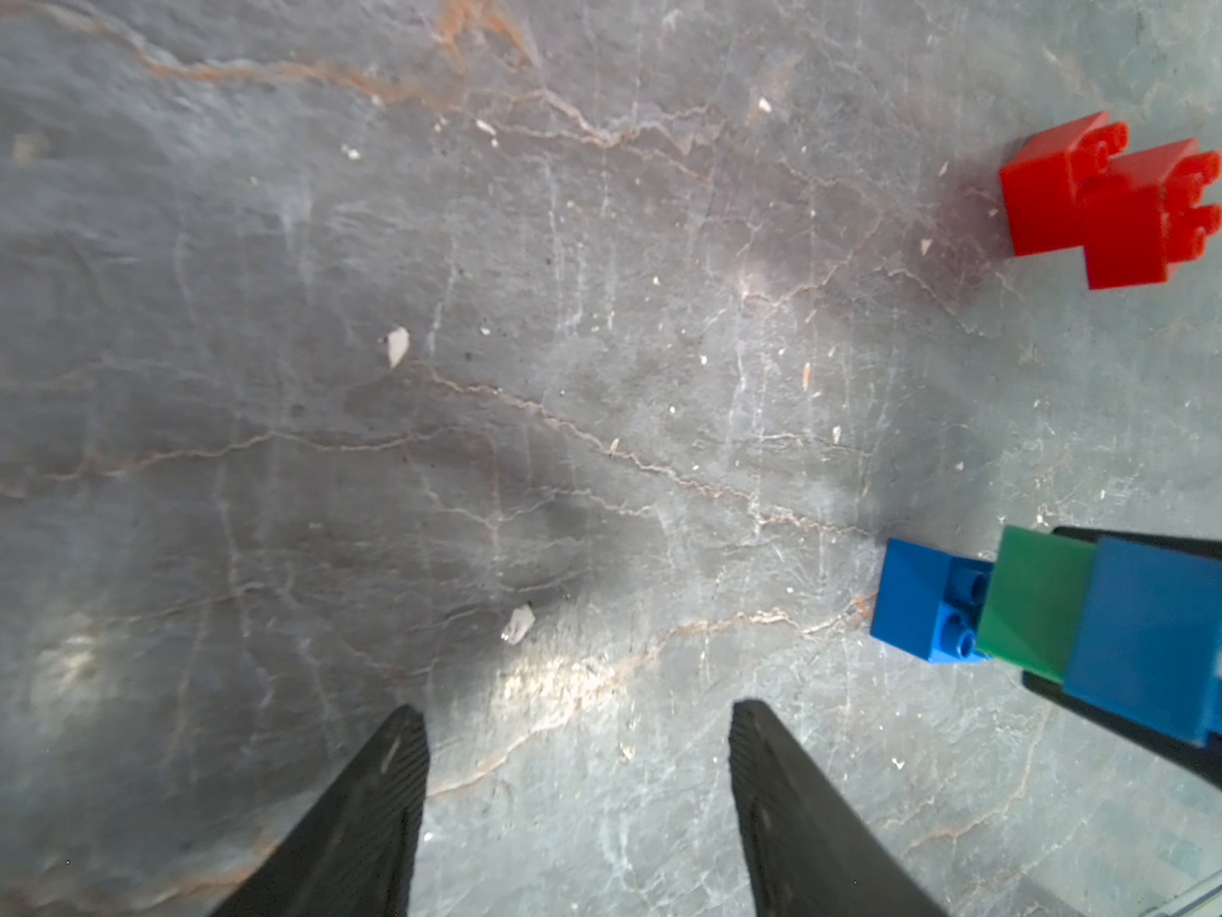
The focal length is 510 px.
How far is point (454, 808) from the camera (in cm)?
10.8
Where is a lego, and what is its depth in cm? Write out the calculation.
Pixel: (932, 584)
Endpoints: (925, 659), (946, 554)
Span in pixels = sqrt((946 - 925)^2 + (659 - 554)^2) = 107 px
Physical span: about 3.1 cm
Depth = focal length * physical span / span in pixels = 510 * 3.1 / 107 = 14.8 cm
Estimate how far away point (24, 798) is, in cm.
7.6
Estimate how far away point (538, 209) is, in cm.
10.5
